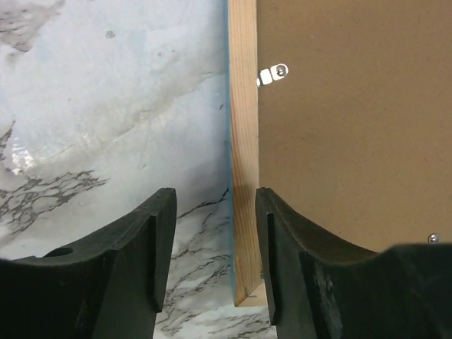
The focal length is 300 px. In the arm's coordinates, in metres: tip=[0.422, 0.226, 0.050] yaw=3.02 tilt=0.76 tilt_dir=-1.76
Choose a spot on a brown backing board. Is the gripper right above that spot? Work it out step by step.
Brown backing board: at (365, 127)
Spot straight below the gripper: (215, 183)
Offset right in the image ≈ 0.093 m
Offset up in the image ≈ 0.032 m
Image right, in the arm's axes = (cos(yaw), sin(yaw)) = (cos(3.02), sin(3.02)) = (-0.993, 0.121)
Image up, in the arm's axes = (-sin(yaw), cos(yaw)) = (-0.121, -0.993)
Move = offset right × image right + offset up × image up = 0.093 × (-0.993, 0.121) + 0.032 × (-0.121, -0.993) = (-0.096, -0.021) m
Target = tip + move = (0.422, 0.226) + (-0.096, -0.021) = (0.326, 0.205) m
Length of the move = √((-0.096)² + (-0.021)²) = 0.098 m
Lined up (within 0.02 m)? 0.098 ≥ 0.02, so no
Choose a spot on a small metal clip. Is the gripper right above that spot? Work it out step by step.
Small metal clip: at (271, 74)
Spot straight below the gripper: (215, 183)
Offset right in the image ≈ 0.034 m
Offset up in the image ≈ 0.064 m
Image right, in the arm's axes = (cos(yaw), sin(yaw)) = (cos(3.02), sin(3.02)) = (-0.993, 0.121)
Image up, in the arm's axes = (-sin(yaw), cos(yaw)) = (-0.121, -0.993)
Move = offset right × image right + offset up × image up = 0.034 × (-0.993, 0.121) + 0.064 × (-0.121, -0.993) = (-0.042, -0.059) m
Target = tip + move = (0.422, 0.226) + (-0.042, -0.059) = (0.380, 0.167) m
Length of the move = √((-0.042)² + (-0.059)²) = 0.072 m
Lined up (within 0.02 m)? 0.072 ≥ 0.02, so no
